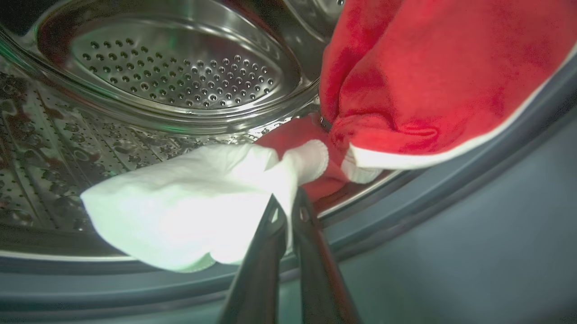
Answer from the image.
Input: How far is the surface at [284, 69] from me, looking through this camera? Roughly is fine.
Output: Roughly 14 inches from the viewpoint.
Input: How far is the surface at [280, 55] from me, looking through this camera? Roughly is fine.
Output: Roughly 13 inches from the viewpoint.
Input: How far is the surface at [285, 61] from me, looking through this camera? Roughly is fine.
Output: Roughly 14 inches from the viewpoint.
